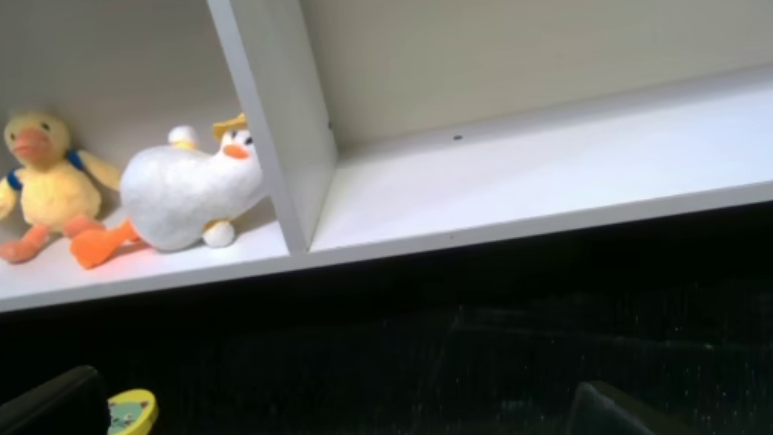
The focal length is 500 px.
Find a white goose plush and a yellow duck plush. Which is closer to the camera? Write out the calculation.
White goose plush: at (189, 190), depth ≈ 34.1 cm
Yellow duck plush: at (50, 183), depth ≈ 43.8 cm
Compare the depths: 34.1 < 43.8
Closer to the camera: white goose plush
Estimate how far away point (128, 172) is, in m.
0.352
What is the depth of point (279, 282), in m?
0.464
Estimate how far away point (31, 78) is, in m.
0.445
